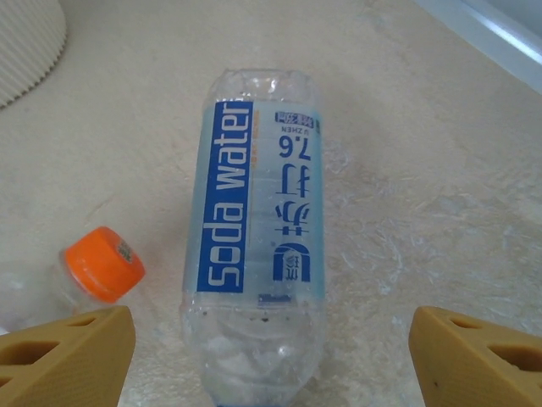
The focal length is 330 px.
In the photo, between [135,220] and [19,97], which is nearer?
[135,220]

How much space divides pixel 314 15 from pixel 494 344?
0.728ft

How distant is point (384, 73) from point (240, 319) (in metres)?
0.173

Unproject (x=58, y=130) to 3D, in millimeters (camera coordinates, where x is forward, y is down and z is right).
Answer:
(205, -44, -131)

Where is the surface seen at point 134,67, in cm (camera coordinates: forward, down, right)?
(21.8, -8.8, -8.9)

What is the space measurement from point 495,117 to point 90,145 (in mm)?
243

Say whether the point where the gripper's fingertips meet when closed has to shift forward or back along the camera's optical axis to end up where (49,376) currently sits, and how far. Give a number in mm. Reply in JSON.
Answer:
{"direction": "back", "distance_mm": 33}

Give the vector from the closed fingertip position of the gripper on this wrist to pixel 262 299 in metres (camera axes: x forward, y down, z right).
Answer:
(0.021, 0.000, -0.003)

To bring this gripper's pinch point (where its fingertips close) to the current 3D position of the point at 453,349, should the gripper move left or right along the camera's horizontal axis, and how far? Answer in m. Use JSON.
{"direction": "right", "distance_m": 0.040}

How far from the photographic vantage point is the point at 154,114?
0.206 metres

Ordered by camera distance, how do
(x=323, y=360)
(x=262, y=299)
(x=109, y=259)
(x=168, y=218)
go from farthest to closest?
(x=168, y=218) > (x=323, y=360) > (x=109, y=259) > (x=262, y=299)

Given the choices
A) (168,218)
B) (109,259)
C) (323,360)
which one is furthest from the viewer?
(168,218)

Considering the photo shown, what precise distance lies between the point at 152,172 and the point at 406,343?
162 millimetres

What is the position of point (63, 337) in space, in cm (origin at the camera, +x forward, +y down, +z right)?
(7.2, 3.0, -4.5)

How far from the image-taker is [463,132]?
192mm

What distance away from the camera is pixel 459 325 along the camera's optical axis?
0.261ft

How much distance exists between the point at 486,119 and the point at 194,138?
173 millimetres

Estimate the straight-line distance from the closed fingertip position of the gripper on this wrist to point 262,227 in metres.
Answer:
0.036

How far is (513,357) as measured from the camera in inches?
2.77

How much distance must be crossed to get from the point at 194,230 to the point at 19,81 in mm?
175

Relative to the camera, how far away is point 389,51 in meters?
0.213

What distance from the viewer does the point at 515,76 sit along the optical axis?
0.203m

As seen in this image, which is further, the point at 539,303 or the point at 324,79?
the point at 324,79

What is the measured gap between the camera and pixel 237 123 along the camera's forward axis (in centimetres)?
13.2

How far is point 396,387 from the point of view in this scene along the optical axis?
152mm

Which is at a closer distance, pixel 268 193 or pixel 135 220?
pixel 268 193

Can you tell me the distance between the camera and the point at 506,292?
16.3cm
